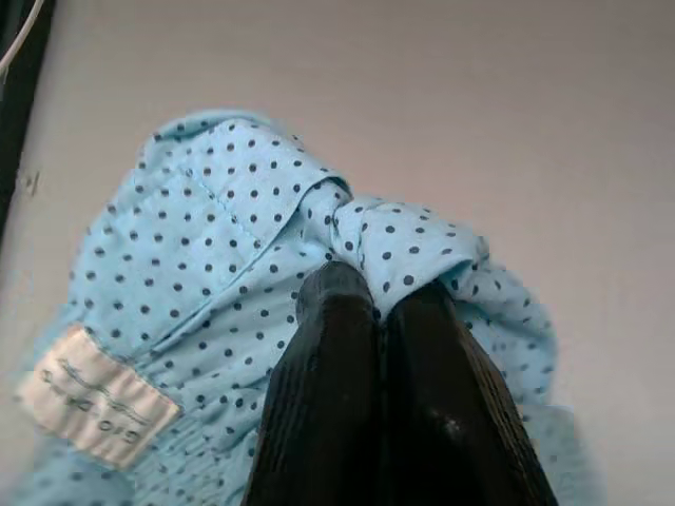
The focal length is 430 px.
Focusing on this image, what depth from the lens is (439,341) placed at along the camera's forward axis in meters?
0.07

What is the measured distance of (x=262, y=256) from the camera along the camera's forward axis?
4.51 inches

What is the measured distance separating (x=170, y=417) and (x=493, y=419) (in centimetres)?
8.5

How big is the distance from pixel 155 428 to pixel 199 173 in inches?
2.85

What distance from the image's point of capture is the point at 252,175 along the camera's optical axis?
0.12 metres

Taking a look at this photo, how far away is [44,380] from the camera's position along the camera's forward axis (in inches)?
4.37

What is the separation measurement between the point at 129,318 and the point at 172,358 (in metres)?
0.02

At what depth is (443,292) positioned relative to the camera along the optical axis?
0.245ft

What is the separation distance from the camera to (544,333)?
112 mm

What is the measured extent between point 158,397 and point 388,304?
0.07m

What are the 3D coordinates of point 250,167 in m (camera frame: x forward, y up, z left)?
(0.124, 0.023, 0.025)

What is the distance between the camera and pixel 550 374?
11.9 centimetres

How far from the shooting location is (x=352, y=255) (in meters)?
0.09

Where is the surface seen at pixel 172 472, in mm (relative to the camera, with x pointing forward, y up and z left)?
(110, -58, 43)

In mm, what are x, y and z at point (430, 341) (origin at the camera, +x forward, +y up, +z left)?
(66, -14, -14)

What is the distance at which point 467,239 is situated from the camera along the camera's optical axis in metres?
0.08

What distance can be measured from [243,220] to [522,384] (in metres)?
0.09

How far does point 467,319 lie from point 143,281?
87mm
